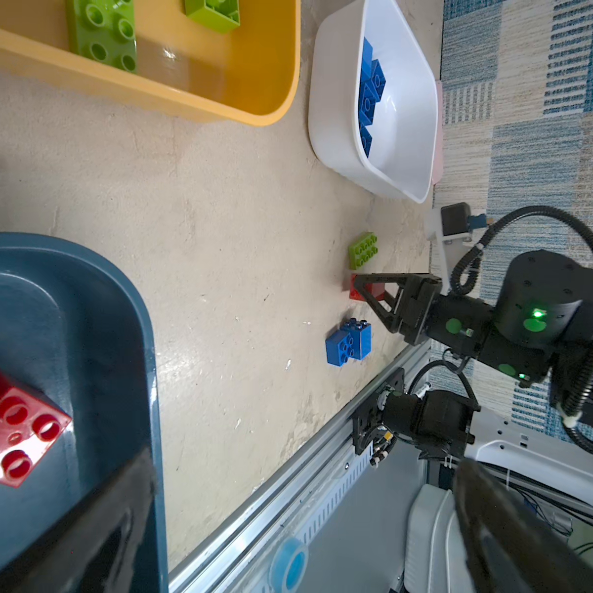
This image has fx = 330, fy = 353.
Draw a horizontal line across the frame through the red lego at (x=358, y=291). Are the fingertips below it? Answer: yes
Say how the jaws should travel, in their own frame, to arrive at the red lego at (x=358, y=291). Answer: right by 6.6 centimetres, then down by 11.7 centimetres, then forward by 33.4 centimetres
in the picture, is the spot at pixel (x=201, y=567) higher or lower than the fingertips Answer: lower
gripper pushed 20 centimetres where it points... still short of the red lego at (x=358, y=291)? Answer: yes
